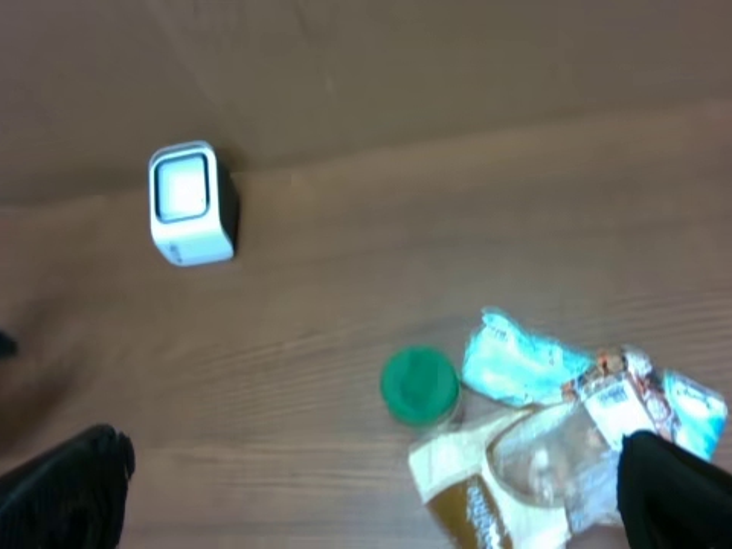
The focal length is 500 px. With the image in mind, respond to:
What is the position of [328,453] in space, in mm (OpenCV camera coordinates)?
(-36, 175, 486)

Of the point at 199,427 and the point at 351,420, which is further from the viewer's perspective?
the point at 199,427

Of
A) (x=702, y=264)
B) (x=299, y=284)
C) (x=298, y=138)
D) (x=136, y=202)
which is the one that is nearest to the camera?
(x=702, y=264)

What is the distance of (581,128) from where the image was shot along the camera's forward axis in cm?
60.0

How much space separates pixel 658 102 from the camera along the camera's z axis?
58.9cm

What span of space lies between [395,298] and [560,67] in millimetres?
322

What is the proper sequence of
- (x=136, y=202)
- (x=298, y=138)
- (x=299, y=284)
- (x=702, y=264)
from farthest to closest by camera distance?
(x=136, y=202)
(x=298, y=138)
(x=299, y=284)
(x=702, y=264)

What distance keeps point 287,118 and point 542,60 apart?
31.1 cm

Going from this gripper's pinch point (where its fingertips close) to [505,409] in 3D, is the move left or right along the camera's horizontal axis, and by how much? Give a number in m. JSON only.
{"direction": "right", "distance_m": 0.127}

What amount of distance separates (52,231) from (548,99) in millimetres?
714

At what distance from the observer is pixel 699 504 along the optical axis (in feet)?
0.229

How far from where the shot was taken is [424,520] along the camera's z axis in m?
0.437

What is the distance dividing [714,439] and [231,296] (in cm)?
50.6

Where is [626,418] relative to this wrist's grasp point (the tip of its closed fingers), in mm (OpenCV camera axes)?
(202, 79, 286)

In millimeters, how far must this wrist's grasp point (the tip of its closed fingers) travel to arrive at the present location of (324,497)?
414

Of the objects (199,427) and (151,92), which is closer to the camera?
(199,427)

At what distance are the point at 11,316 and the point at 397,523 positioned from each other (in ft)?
1.901

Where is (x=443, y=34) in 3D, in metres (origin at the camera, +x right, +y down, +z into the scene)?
(0.082, -0.255, 0.519)

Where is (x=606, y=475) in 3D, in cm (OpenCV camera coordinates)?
(18.4, 15.4, 37.0)

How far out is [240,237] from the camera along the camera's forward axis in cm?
64.6

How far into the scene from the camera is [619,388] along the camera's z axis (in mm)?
395

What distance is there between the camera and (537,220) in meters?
0.553

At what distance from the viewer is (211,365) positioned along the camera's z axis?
0.566m

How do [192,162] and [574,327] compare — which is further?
[192,162]

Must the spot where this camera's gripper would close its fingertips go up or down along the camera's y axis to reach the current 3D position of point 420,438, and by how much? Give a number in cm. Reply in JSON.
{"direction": "down", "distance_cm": 12.2}

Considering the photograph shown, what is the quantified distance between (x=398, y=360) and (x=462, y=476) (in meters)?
0.110

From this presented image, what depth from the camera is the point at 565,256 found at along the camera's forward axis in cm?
52.3
